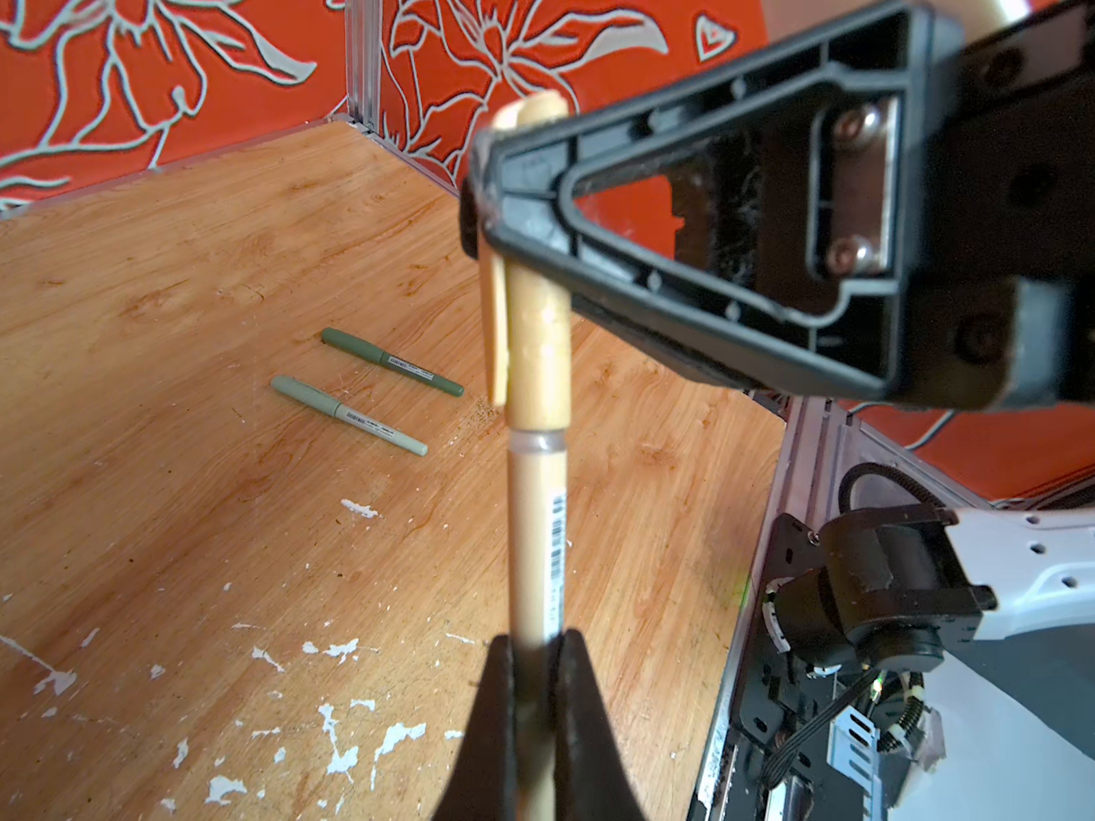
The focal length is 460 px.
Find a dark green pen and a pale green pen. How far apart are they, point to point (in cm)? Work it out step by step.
Dark green pen: at (332, 337), depth ≈ 42.7 cm
Pale green pen: at (319, 400), depth ≈ 38.4 cm
Gap across the image ≈ 5.4 cm
Depth gap = 42.7 - 38.4 = 4.3 cm
Total distance = sqrt(gap across the image^2 + depth gap^2) = sqrt(5.4^2 + 4.3^2) = 6.9 cm
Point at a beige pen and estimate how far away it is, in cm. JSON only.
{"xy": [524, 303], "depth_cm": 8.3}
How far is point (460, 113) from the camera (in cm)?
64.5
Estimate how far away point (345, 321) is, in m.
0.450
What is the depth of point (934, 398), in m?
0.081
